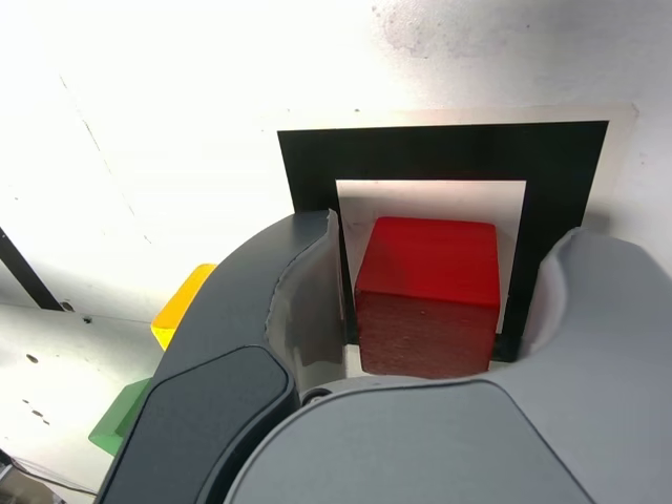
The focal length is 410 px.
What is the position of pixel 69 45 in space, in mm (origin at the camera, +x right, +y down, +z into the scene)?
(-90, -71, 138)

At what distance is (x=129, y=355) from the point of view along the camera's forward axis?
265 millimetres

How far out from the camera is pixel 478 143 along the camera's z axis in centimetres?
12.3

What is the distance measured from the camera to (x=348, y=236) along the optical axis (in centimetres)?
15.8

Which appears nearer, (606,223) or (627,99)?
(627,99)

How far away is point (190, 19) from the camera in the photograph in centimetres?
12.3

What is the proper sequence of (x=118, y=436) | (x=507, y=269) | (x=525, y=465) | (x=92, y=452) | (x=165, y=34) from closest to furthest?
(x=525, y=465) → (x=165, y=34) → (x=507, y=269) → (x=118, y=436) → (x=92, y=452)

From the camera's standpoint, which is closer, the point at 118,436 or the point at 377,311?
the point at 377,311

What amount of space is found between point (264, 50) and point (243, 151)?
0.036 metres

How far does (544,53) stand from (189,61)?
0.104 m

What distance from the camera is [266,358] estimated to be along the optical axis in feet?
0.240

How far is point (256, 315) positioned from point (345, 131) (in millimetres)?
74

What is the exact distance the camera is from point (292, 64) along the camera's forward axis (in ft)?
0.404

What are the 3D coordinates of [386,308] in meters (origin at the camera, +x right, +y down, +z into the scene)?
(0.016, 0.016, 0.120)

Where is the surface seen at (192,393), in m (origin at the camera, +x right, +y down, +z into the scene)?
(-0.024, 0.024, 0.069)

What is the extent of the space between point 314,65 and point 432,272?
71mm

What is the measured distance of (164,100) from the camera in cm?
14.2

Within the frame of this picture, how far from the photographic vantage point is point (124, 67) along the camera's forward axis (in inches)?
5.45

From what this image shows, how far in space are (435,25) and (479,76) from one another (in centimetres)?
1.8

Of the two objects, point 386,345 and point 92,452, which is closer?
point 386,345

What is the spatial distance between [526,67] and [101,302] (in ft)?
0.778

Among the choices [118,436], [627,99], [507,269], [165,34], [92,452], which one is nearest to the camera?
[627,99]

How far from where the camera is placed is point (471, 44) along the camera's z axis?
0.108 meters
